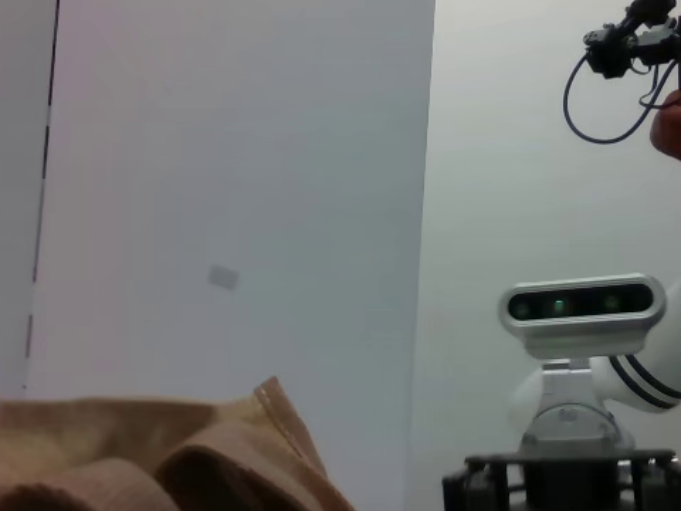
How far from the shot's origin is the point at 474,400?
1.841 m

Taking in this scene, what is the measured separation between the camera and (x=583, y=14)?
1.850 metres

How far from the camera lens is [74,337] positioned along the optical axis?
3.046 feet

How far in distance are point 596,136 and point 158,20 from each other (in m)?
1.184

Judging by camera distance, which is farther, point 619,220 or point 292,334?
point 619,220

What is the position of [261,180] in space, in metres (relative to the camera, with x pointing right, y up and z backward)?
(-0.083, 0.079, -0.913)

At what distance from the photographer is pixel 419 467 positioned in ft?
6.095

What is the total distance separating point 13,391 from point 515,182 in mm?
1214

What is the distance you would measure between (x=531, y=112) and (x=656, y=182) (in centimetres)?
29.8

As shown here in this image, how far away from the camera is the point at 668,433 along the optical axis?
1.713 meters

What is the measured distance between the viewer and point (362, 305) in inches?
35.36

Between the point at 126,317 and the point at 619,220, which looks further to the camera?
the point at 619,220

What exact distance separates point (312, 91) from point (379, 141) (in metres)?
0.088

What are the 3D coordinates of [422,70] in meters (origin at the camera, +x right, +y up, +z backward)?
(0.085, 0.192, -0.898)

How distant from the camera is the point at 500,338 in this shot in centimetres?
183.8

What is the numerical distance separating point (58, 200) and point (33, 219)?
32 mm

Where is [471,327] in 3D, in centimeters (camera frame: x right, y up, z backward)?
(28.2, -15.4, -185.0)

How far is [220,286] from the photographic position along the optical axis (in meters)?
0.916

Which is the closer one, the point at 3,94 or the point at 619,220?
the point at 3,94

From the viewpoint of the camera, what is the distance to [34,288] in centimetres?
93.5

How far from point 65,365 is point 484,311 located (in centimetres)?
109.8
